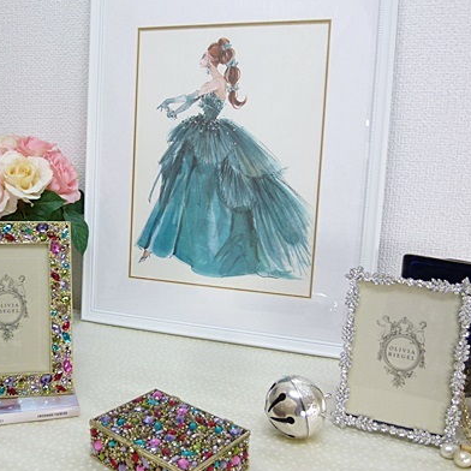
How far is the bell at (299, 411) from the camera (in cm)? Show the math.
Endpoints: (295, 375), (295, 439)
Real span ≈ 6.7 cm
Apparent span = 439 - 375 = 64 px
Focal length ≈ 530 px
Depth = focal length · real span / apparent span = 530 · 6.7 / 64 = 55.5 cm
